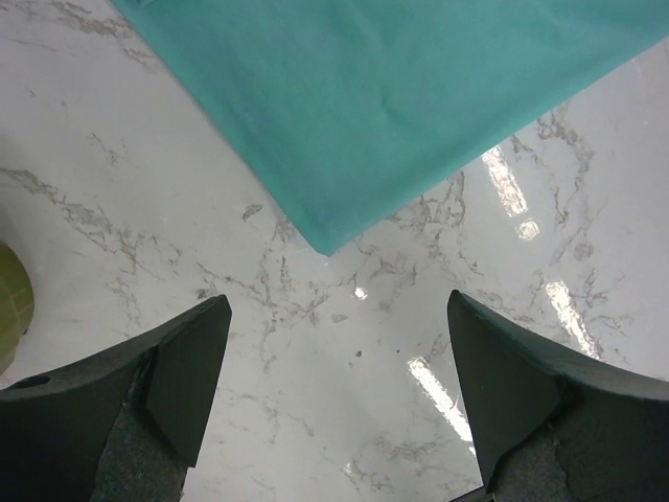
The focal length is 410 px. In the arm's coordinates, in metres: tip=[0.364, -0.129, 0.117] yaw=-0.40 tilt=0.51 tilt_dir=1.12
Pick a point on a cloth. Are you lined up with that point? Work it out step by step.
Cloth: pixel (351, 101)
Where the gripper would land: (332, 221)
Offset right in the image ≈ 0.011 m
Offset up in the image ≈ 0.067 m
Image right, in the arm's axes = (cos(yaw), sin(yaw)) = (cos(-0.40), sin(-0.40)) = (0.921, -0.389)
Image up, in the arm's axes = (-sin(yaw), cos(yaw)) = (0.389, 0.921)
Move = offset right * image right + offset up * image up = 0.011 * (0.921, -0.389) + 0.067 * (0.389, 0.921) = (0.036, 0.057) m
Target = tip + move = (0.364, -0.129) + (0.036, 0.057) = (0.400, -0.072) m
Length of the move = sqrt(0.036^2 + 0.057^2) = 0.067 m
Lined up (within 0.02 m)? 0.067 >= 0.02, so no
